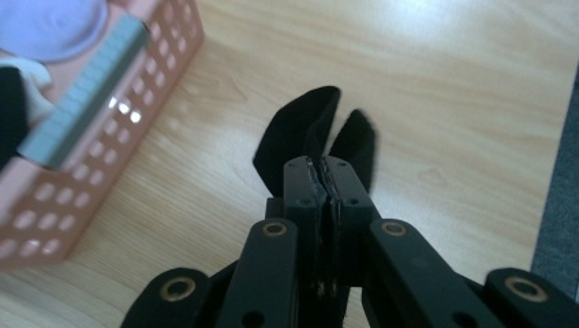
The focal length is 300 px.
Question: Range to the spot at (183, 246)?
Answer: The camera is 0.195 m from the spot at (183, 246).

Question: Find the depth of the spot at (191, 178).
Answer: About 0.206 m from the camera.

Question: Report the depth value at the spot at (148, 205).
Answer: That's 0.200 m.

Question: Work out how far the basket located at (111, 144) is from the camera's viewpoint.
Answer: About 0.180 m.

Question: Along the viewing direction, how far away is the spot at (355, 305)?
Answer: 0.194 m.

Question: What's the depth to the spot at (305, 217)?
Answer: It's about 0.078 m away.

